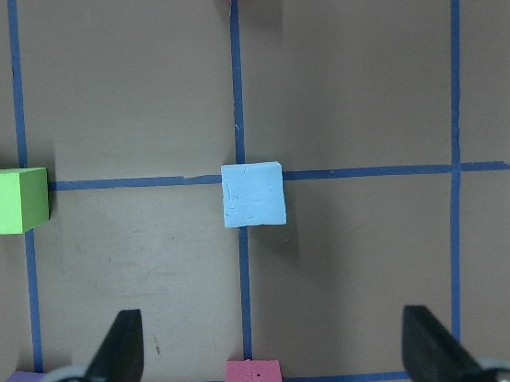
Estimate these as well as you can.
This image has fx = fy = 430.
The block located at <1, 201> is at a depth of 416 mm.
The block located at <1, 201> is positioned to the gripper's left.
